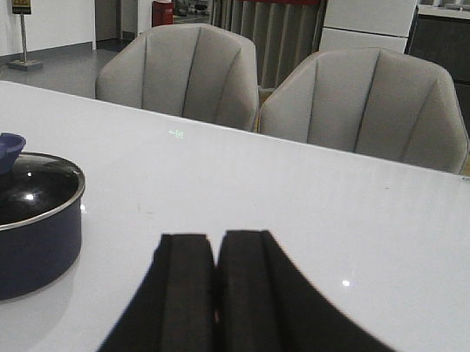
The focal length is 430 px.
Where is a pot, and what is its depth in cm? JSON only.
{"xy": [5, 205], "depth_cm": 40.2}
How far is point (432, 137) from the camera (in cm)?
100.3
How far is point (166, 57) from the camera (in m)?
1.30
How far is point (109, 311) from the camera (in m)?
0.42
